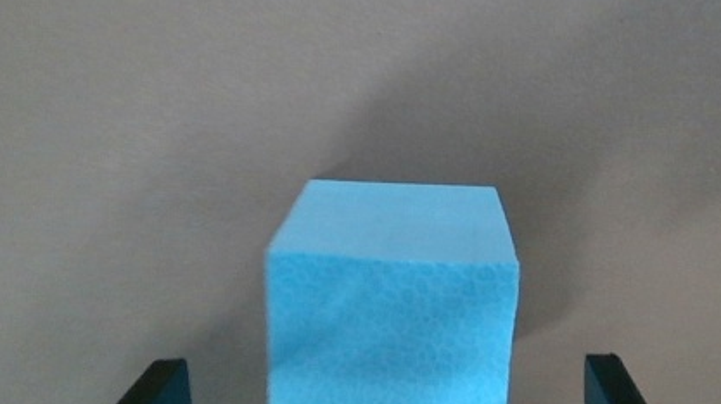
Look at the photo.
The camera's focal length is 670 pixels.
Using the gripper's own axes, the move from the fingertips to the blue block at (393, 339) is 0.002 m right, 0.018 m up and 0.024 m back.
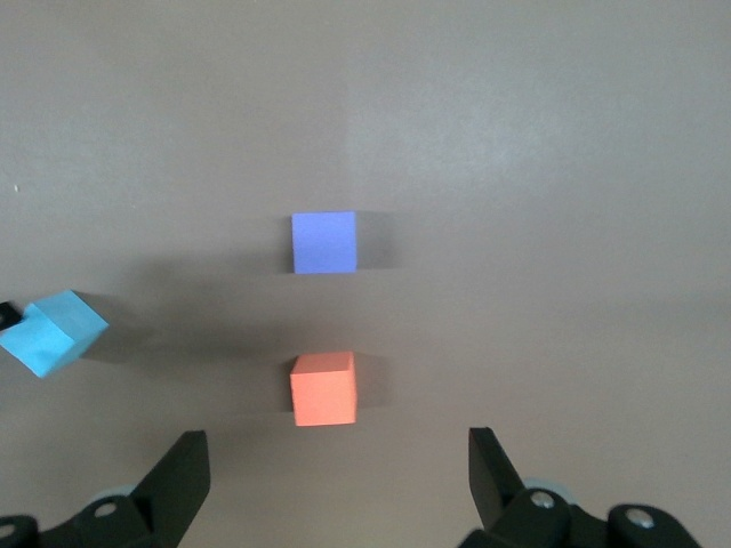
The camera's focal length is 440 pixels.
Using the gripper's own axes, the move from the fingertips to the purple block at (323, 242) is 0.030 m left, 0.060 m up and 0.279 m forward.
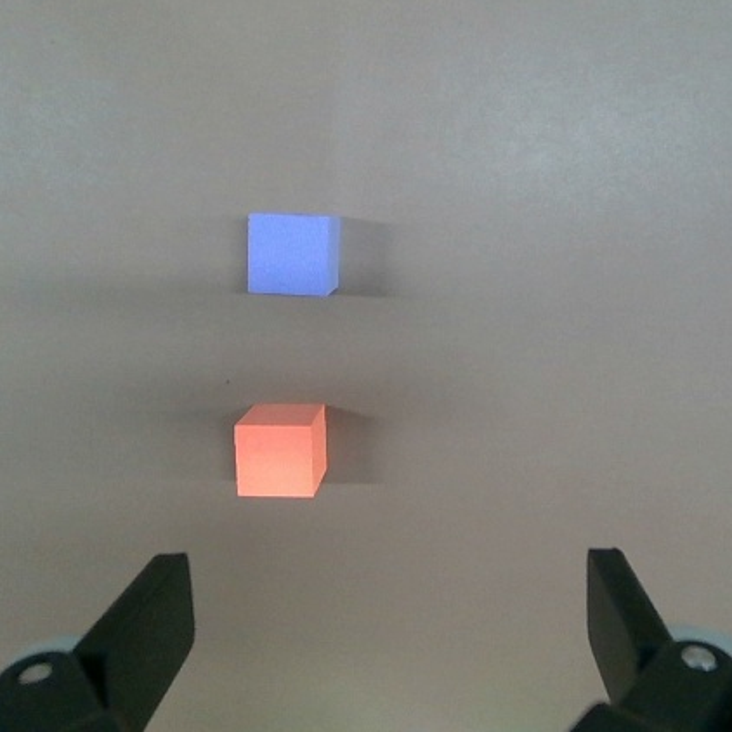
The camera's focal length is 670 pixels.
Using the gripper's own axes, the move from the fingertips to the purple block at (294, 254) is 0.091 m left, 0.068 m up and 0.349 m forward.
